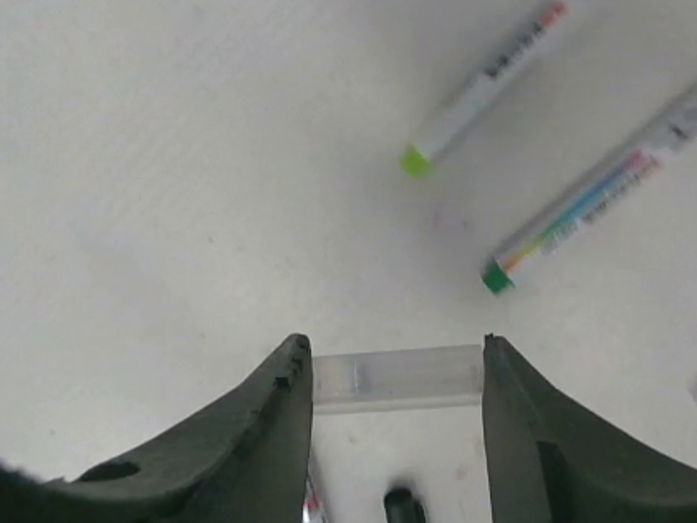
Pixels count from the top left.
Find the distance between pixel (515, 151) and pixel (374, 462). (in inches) 4.8 inches.
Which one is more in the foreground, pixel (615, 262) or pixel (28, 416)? Pixel (615, 262).
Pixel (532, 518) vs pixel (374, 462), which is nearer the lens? Pixel (532, 518).
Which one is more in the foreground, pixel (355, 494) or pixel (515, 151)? Pixel (515, 151).
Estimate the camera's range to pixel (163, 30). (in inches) 8.5 inches.
